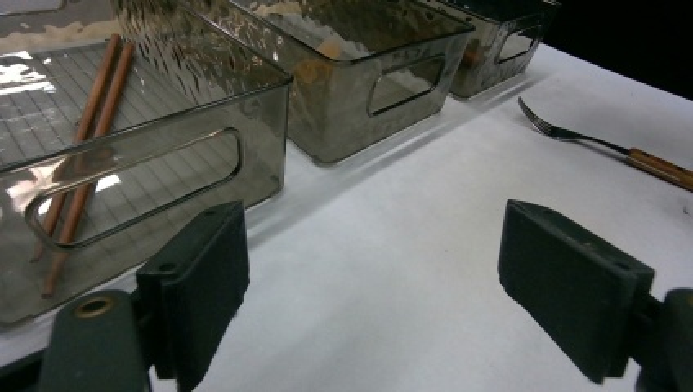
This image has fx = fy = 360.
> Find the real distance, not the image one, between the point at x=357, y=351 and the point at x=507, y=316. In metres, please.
The distance is about 0.084 m.
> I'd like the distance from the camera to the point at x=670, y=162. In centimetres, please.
Estimated at 32.9 cm.
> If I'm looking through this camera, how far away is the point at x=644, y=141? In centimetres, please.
That's 35.0 cm.
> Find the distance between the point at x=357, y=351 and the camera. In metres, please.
It's 0.161 m away.
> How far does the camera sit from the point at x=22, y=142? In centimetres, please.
About 22.0 cm.
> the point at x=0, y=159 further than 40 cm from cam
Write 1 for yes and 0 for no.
0
